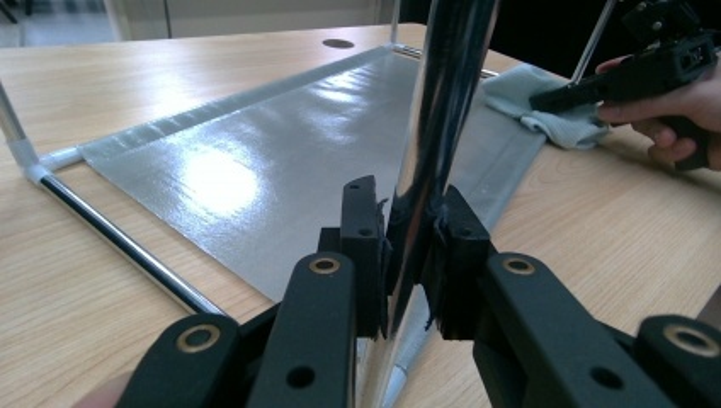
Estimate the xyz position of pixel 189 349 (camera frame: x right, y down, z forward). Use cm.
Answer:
(-2.6, 2.2, 5.7)

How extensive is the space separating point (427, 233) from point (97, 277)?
18.3 cm

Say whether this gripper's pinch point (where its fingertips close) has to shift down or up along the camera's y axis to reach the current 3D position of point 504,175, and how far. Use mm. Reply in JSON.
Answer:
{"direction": "up", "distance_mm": 26}

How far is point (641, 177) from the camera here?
1.083 ft

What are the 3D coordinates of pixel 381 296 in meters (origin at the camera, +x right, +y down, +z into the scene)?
(0.005, 0.021, 0.085)

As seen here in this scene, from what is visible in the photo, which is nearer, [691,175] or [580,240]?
[580,240]

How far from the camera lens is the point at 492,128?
14.89 inches

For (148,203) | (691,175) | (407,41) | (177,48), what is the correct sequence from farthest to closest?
(407,41)
(177,48)
(691,175)
(148,203)

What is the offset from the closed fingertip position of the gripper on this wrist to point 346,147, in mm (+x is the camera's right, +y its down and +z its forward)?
(-22, -51, 207)

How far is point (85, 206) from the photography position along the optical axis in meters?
0.225

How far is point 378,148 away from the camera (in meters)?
0.321

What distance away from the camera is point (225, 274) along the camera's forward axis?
0.198m

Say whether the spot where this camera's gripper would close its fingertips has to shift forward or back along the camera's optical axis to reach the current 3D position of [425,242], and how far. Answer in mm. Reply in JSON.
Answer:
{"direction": "back", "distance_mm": 23}

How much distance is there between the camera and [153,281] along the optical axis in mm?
189

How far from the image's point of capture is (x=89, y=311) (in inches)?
6.75

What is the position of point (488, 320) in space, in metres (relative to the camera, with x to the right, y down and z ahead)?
(0.026, 0.024, 0.075)

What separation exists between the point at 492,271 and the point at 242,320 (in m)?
0.139

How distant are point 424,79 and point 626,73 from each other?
1.059ft

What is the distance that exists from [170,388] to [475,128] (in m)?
0.369

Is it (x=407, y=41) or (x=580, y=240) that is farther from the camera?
(x=407, y=41)

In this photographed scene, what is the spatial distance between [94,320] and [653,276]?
313 millimetres

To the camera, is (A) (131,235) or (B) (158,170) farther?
(B) (158,170)

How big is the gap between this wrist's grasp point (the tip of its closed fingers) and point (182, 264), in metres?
0.142

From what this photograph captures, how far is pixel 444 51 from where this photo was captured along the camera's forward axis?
6.8 cm

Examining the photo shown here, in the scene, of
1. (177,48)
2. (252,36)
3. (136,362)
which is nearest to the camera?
(136,362)

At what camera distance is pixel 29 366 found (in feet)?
0.491

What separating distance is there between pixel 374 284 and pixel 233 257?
147 millimetres
